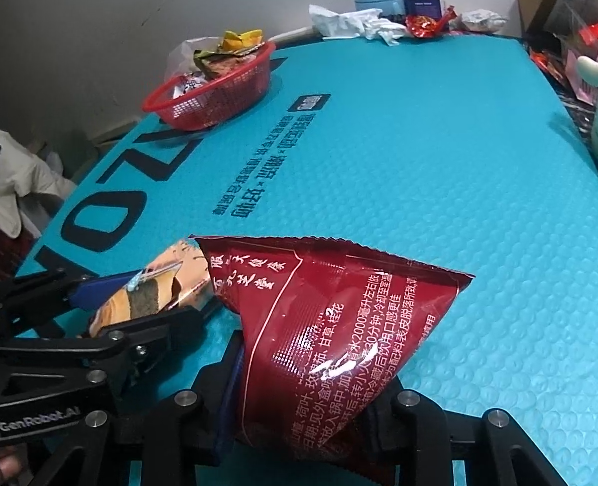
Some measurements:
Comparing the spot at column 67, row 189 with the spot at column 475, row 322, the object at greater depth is the spot at column 67, row 189.
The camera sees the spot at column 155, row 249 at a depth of two hundred twenty-three millimetres.
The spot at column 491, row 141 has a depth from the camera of one hundred eighty-six millimetres.
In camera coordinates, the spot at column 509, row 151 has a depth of one hundred seventy-four millimetres.
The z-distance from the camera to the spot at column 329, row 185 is two hundred seven millimetres.
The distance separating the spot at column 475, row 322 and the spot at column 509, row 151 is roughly one hundred thirty-four millimetres.
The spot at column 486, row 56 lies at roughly two hundred seventy-seven millimetres from the camera.
